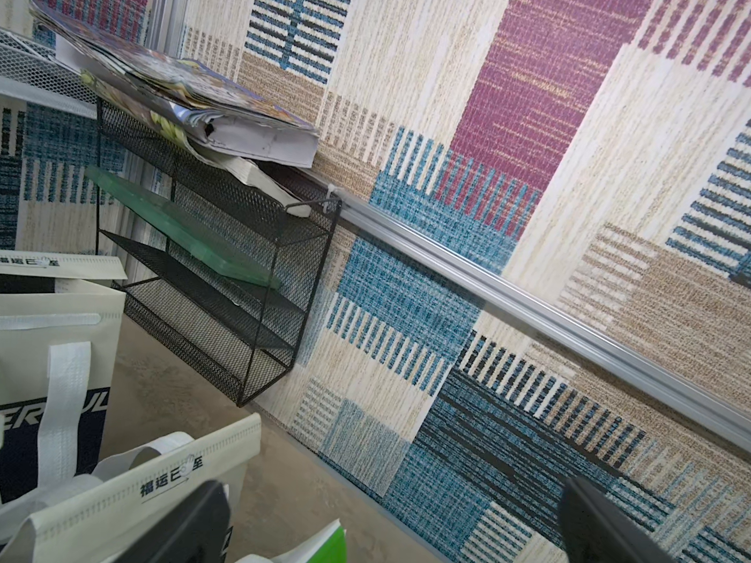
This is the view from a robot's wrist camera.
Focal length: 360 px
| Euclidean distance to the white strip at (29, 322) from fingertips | 0.313 meters |
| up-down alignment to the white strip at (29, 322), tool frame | down 0.042 meters |
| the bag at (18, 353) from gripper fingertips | 0.322 meters |
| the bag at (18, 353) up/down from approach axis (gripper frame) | down 0.062 meters |
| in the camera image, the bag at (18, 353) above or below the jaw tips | above |
